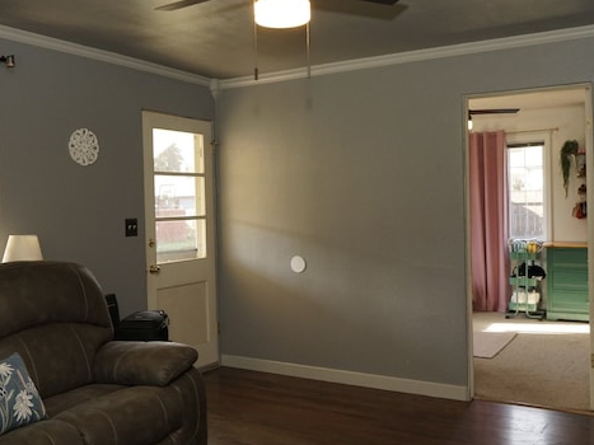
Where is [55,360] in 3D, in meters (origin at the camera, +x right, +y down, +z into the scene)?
(-1.20, 0.68, 3.04)

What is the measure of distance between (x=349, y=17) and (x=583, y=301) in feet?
15.9

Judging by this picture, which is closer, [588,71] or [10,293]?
[10,293]

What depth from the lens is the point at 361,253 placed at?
189 inches

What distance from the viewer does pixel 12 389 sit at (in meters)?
2.47

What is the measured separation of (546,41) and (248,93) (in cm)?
234

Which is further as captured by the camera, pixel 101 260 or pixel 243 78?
pixel 243 78

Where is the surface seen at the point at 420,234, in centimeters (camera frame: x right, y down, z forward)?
(90, 9, 457)

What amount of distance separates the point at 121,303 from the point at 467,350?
2.51 meters

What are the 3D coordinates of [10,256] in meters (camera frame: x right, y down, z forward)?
(-1.60, 0.19, 3.42)

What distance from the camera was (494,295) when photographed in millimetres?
7719

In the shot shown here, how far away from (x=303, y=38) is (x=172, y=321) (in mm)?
2432

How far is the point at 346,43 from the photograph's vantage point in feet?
13.8

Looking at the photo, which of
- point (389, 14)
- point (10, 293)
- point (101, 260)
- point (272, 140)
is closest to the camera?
point (10, 293)

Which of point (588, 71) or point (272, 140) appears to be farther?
point (272, 140)

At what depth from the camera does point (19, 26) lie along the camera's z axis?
3618mm

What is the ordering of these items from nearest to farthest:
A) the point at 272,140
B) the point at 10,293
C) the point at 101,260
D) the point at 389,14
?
the point at 10,293, the point at 389,14, the point at 101,260, the point at 272,140

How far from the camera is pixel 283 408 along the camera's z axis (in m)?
4.27

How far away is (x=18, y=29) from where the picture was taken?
12.1 feet

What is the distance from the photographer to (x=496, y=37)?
13.7 ft

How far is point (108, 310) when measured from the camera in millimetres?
3725

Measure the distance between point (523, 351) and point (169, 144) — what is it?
3663 millimetres

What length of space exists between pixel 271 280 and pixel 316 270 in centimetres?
43
